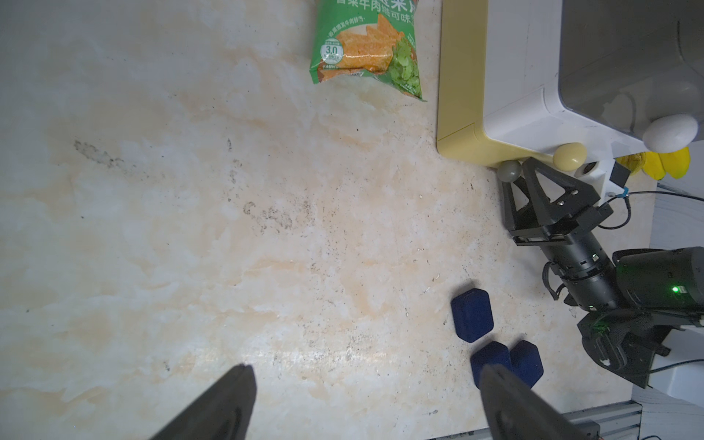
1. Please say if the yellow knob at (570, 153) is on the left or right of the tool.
right
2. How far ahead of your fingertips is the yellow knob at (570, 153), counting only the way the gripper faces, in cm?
20.6 cm
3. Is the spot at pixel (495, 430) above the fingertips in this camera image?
no
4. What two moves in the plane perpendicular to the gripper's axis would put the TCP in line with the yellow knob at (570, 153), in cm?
right 22.4 cm, up 4.1 cm
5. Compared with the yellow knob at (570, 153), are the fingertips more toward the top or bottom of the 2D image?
bottom
